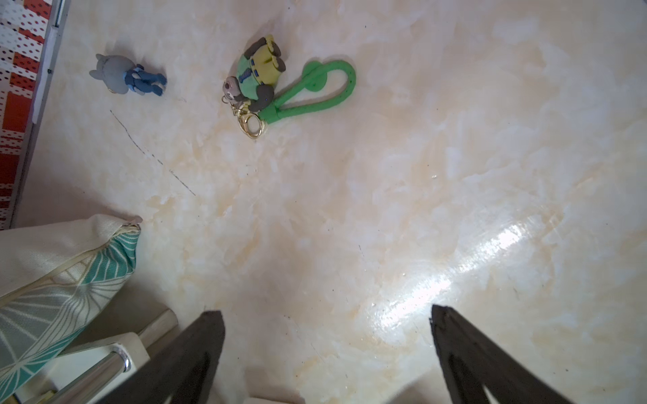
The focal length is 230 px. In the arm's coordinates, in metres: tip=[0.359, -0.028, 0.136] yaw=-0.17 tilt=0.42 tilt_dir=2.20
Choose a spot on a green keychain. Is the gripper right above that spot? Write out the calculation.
Green keychain: pixel (248, 89)
Where the gripper would land: (368, 231)
Offset right in the image ≈ -0.107 m
Offset up in the image ≈ 0.121 m
Image right, in the arm's axes = (cos(yaw), sin(yaw)) = (cos(-0.17), sin(-0.17)) = (0.986, -0.169)
Image up, in the arm's axes = (-sin(yaw), cos(yaw)) = (0.169, 0.986)
Move = offset right * image right + offset up * image up = -0.107 * (0.986, -0.169) + 0.121 * (0.169, 0.986) = (-0.085, 0.137) m
New position = tip + move = (0.359, -0.028) + (-0.085, 0.137) = (0.274, 0.109) m
Length of the move = sqrt((-0.085)^2 + 0.137^2) = 0.161 m
Lined up (within 0.02 m)? 0.161 >= 0.02, so no
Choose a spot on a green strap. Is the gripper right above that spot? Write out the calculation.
Green strap: pixel (315, 70)
Where the gripper would land: (368, 231)
Offset right in the image ≈ -0.048 m
Offset up in the image ≈ 0.133 m
Image right, in the arm's axes = (cos(yaw), sin(yaw)) = (cos(-0.17), sin(-0.17)) = (0.986, -0.169)
Image up, in the arm's axes = (-sin(yaw), cos(yaw)) = (0.169, 0.986)
Move = offset right * image right + offset up * image up = -0.048 * (0.986, -0.169) + 0.133 * (0.169, 0.986) = (-0.025, 0.139) m
New position = tip + move = (0.359, -0.028) + (-0.025, 0.139) = (0.334, 0.111) m
Length of the move = sqrt((-0.025)^2 + 0.139^2) = 0.141 m
Lined up (within 0.02 m)? 0.141 >= 0.02, so no
